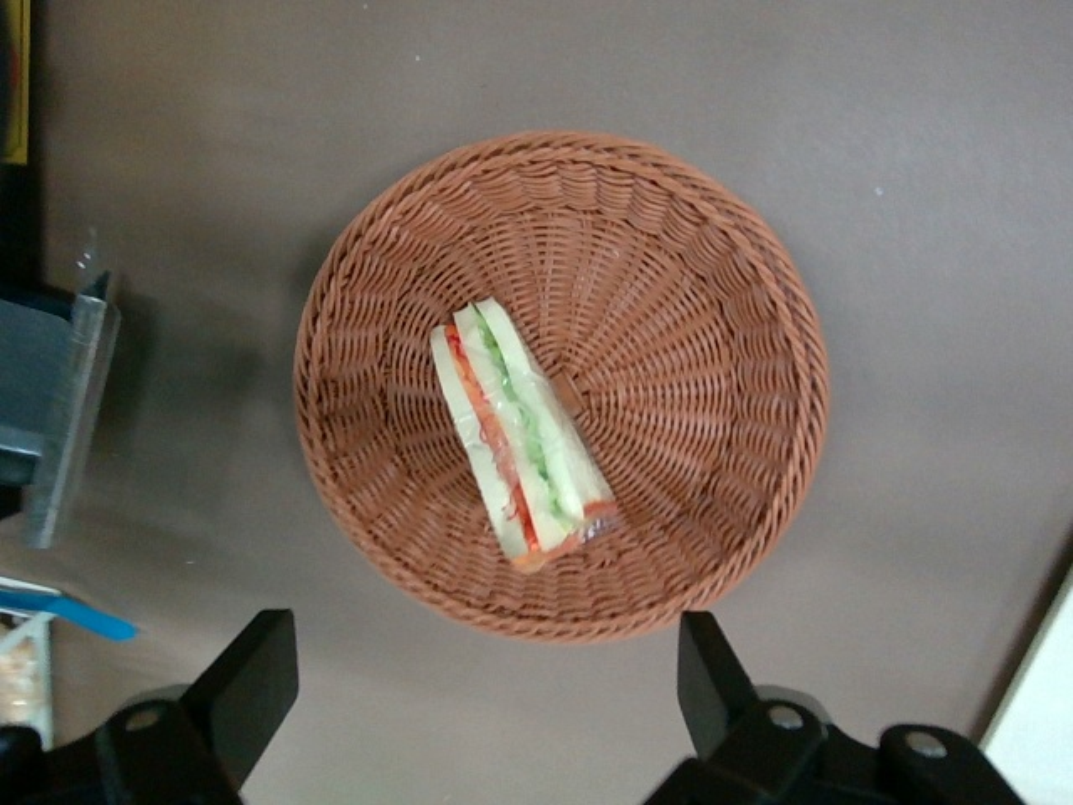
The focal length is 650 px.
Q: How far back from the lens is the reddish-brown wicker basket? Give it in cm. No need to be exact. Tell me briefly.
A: Close to 35 cm.
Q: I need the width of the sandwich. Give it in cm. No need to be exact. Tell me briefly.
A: About 6 cm across.
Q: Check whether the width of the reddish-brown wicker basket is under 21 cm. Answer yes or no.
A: No.
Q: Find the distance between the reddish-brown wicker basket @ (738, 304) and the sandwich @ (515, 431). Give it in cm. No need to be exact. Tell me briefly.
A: Just about 14 cm.
